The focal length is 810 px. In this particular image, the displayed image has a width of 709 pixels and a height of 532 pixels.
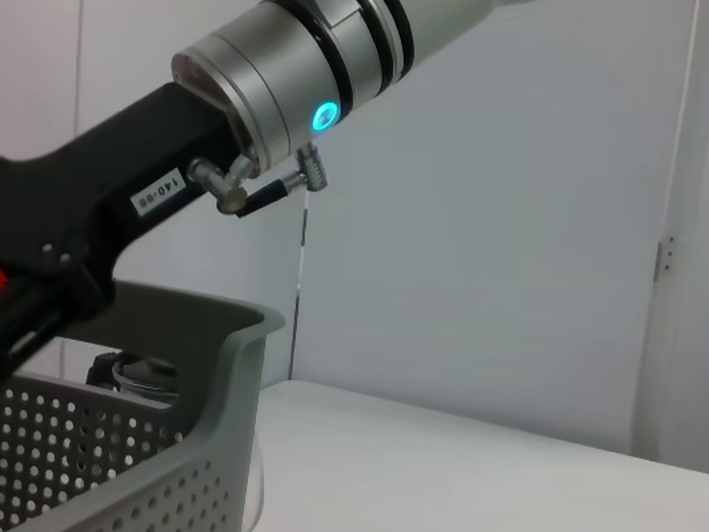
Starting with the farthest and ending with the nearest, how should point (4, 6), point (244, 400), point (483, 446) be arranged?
1. point (483, 446)
2. point (4, 6)
3. point (244, 400)

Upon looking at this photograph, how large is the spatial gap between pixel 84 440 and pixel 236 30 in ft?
0.819

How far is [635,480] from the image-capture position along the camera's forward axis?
0.760m

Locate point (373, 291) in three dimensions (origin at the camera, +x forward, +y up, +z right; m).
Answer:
(0.945, -0.030, 0.023)

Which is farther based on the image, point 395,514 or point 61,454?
point 395,514

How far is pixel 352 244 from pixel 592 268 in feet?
0.878

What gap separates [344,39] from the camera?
1.001ft

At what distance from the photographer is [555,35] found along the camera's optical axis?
2.804 feet

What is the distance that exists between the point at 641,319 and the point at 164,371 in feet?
1.750

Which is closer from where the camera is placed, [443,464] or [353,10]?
[353,10]

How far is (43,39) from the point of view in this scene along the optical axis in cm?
55.0

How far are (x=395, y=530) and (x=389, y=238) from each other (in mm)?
407

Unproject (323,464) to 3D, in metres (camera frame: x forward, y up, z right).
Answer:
(0.707, -0.173, -0.027)

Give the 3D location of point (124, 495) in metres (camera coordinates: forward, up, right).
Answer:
(0.255, -0.072, -0.072)

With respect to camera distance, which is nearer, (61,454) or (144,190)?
(144,190)

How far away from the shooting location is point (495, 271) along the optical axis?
89.8cm

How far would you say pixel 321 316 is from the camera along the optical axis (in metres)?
0.968

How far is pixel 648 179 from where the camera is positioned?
84.3 centimetres

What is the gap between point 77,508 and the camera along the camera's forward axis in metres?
0.240

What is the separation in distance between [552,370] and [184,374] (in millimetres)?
563

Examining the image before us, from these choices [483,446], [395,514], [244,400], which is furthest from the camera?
[483,446]

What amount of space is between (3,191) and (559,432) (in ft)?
2.390

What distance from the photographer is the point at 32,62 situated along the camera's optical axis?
54.4 cm
